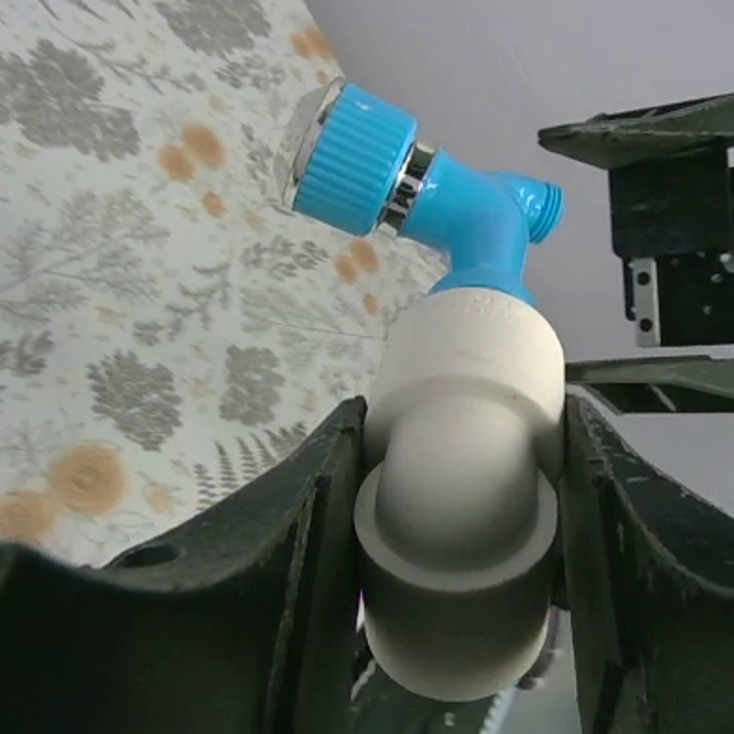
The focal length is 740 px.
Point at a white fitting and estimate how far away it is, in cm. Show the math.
Position in the image: (468, 397)
Endpoints: (442, 699), (473, 289)
Span in the image = √((473 - 442)² + (699 - 289)²) = 411 px
True span ≈ 7.3 cm
Distance = focal length · true span / span in the image = 740 · 7.3 / 411 = 13.1 cm
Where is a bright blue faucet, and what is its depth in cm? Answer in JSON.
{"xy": [359, 168], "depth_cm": 18.8}
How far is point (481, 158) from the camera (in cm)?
84.0
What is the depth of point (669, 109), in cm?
26.7
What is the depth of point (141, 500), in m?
0.41
